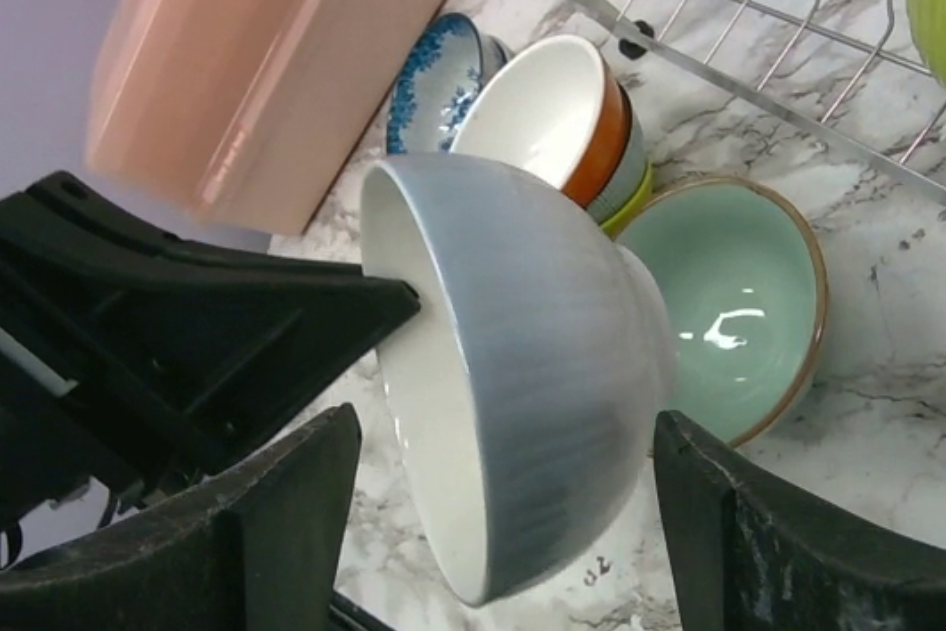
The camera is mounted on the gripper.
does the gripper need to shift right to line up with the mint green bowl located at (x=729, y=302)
yes
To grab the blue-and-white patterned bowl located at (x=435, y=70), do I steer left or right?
Going by the photo, left.
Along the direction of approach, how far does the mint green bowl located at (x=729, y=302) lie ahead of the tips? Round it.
Close to 15 centimeters.
